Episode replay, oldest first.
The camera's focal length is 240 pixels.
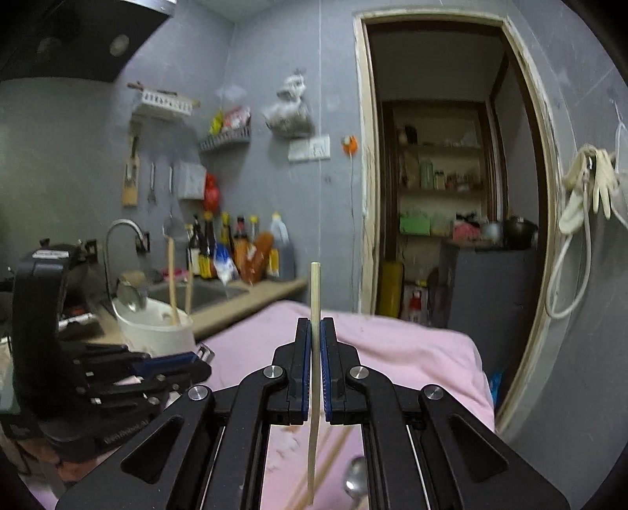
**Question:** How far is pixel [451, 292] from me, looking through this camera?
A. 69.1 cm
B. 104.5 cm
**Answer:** B.

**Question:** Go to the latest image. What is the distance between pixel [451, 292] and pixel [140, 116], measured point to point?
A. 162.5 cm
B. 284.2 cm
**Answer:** A.

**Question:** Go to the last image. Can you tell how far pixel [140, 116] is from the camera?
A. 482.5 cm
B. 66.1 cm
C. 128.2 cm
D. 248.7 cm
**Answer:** B.

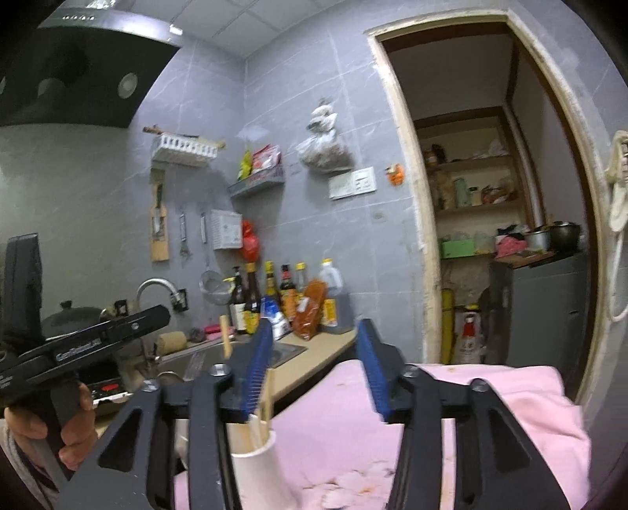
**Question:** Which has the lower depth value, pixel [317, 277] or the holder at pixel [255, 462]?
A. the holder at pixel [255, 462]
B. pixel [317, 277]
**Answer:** A.

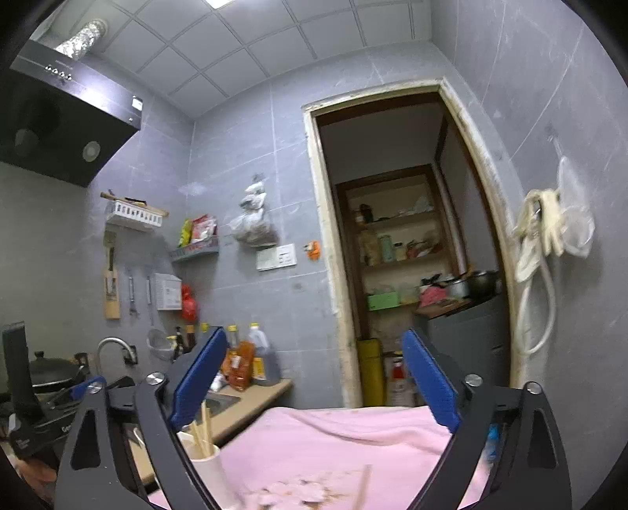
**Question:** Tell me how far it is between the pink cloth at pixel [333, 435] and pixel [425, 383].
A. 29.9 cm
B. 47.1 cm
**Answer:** B.

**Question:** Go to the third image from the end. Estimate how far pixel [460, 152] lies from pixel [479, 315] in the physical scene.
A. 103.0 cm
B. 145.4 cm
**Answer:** B.

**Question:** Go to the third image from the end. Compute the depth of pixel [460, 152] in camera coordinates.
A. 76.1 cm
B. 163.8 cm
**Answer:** B.

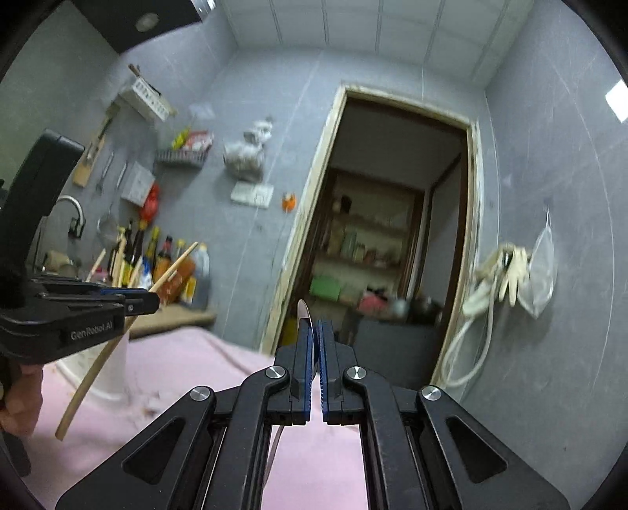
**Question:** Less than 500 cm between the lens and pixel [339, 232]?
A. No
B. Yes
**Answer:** B.

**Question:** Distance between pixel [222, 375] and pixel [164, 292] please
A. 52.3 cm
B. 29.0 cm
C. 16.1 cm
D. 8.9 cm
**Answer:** A.

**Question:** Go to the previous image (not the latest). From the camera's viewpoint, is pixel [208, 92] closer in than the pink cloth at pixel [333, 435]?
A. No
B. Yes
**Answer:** A.

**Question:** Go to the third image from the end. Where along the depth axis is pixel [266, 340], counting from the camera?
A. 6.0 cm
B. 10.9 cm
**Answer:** B.

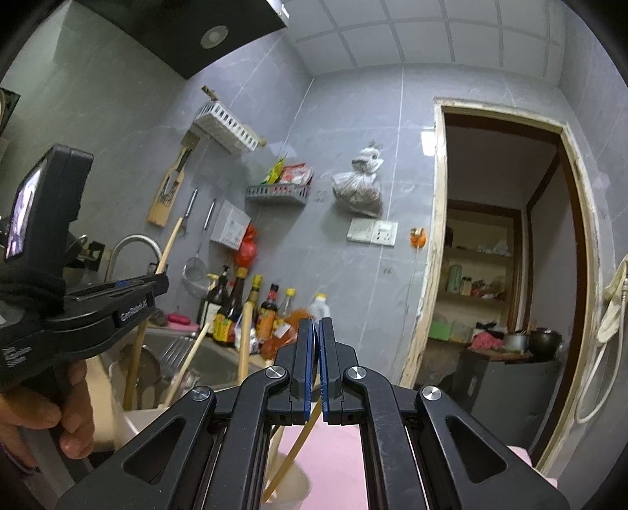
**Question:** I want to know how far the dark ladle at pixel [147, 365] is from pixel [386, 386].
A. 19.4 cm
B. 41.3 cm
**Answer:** A.

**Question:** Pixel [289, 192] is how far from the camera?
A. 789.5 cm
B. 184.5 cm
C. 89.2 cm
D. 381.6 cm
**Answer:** C.

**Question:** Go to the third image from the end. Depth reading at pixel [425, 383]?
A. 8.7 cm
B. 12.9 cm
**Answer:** A.

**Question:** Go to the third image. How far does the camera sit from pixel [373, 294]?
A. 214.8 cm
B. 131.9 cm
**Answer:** A.

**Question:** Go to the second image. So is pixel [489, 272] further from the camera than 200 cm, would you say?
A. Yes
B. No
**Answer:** B.

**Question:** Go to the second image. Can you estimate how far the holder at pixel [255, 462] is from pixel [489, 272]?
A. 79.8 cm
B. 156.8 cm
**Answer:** B.

